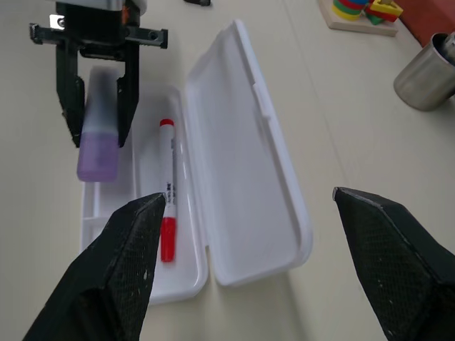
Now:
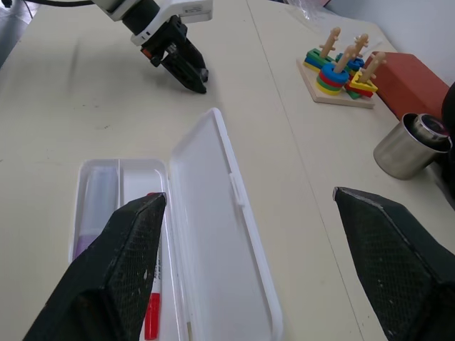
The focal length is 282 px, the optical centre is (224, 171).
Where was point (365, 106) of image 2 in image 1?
[386, 33]
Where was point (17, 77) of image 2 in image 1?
out of view
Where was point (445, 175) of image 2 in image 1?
out of view
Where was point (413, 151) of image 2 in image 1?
[440, 77]
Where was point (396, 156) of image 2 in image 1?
[420, 84]
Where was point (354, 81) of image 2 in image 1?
[376, 3]
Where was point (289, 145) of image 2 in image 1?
[304, 74]
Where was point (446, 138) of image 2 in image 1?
out of view
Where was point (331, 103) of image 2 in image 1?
[349, 29]
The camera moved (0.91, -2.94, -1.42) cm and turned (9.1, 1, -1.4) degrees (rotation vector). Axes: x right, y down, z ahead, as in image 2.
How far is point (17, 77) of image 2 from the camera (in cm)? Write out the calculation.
Match in image 1: out of view, so can't triangulate
Estimated depth ≈ 35.2 cm
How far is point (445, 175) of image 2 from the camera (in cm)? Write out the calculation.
Match in image 1: out of view, so can't triangulate
Estimated depth ≈ 43.7 cm
